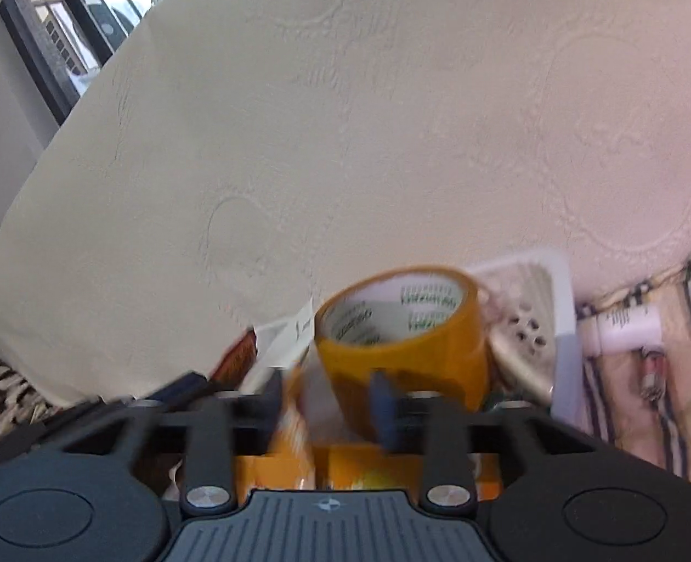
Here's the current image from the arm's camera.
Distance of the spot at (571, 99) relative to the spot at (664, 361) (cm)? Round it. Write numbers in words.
Twenty-two centimetres
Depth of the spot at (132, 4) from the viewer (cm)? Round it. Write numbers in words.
One hundred sixteen centimetres
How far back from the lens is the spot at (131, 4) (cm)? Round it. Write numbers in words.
One hundred seventeen centimetres
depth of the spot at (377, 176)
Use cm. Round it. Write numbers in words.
Thirty-four centimetres
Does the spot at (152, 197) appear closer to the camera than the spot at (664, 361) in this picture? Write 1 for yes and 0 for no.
0
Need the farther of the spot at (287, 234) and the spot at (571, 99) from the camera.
The spot at (287, 234)
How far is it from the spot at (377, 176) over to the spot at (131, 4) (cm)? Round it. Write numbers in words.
One hundred fifty-four centimetres
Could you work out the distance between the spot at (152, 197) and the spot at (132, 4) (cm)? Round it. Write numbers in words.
One hundred thirty-two centimetres
